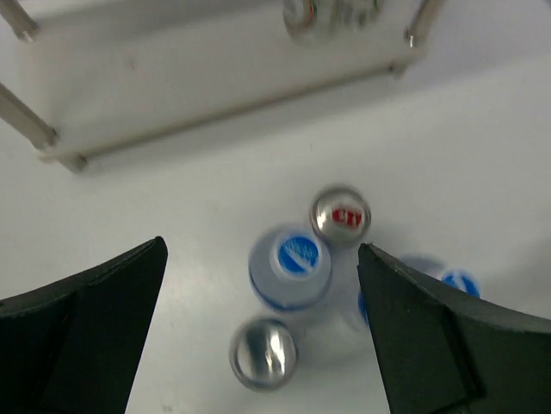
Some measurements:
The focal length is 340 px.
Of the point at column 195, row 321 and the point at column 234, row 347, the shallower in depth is the point at column 234, row 347.
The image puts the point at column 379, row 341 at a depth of 121 mm.
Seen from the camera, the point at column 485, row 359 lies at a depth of 60 mm.
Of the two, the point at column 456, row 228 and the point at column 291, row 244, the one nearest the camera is the point at column 291, row 244.
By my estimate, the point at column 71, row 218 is 410 mm from the camera.
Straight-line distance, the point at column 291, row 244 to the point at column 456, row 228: 312 mm.
